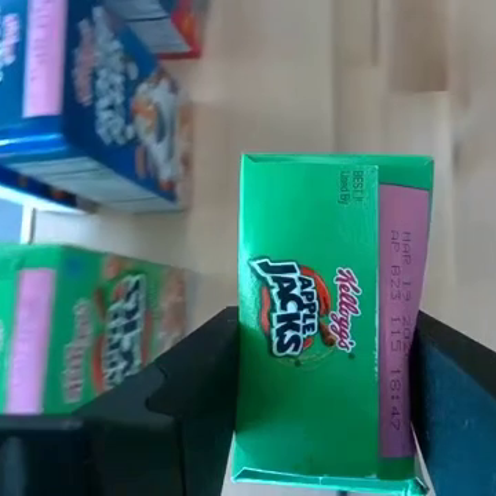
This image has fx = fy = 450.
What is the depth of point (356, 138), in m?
0.302
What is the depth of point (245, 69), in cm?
27.7
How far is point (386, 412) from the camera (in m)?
0.088
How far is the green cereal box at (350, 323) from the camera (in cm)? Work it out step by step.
True size ≈ 3.5 cm
Endpoints: (240, 320), (413, 325)
Size in pixels = √((413 - 240)² + (325 - 320)²) = 173 px
Depth = focal length · true size / size in pixels = 450 · 3.5 / 173 = 9.1 cm
